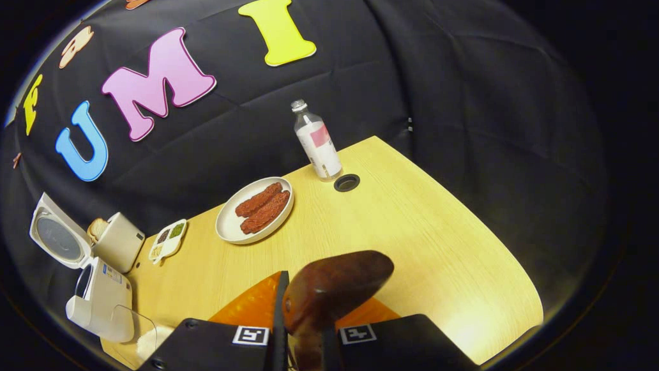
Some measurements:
The distance between the lens and the point at (x=219, y=126) is 53 cm.
Depth-wise, of the point at (x=136, y=128) and the point at (x=364, y=44), the nearer is the point at (x=136, y=128).
Comparing the point at (x=181, y=106) and the point at (x=200, y=308), the smaller distance from the camera belongs to the point at (x=200, y=308).
The depth of the point at (x=419, y=81) is 58 cm.
The point at (x=219, y=126) lies at a distance from the point at (x=278, y=122) of about 18 cm.
